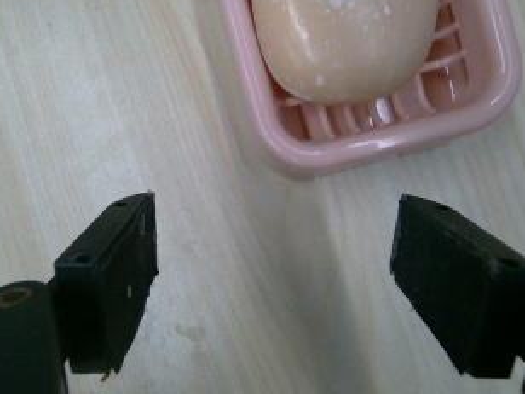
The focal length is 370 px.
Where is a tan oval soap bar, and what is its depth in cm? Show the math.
Position in the image: (345, 33)
Endpoints: (259, 44), (430, 44)
Apparent size = 430 - 259 = 171 px
Actual size ≈ 5.1 cm
Distance from the camera = focal length × actual size / apparent size = 370 × 5.1 / 171 = 11.0 cm
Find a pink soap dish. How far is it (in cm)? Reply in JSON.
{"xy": [455, 108], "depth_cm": 11.8}
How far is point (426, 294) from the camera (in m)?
0.080
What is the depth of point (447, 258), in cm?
7.4
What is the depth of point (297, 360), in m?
0.149
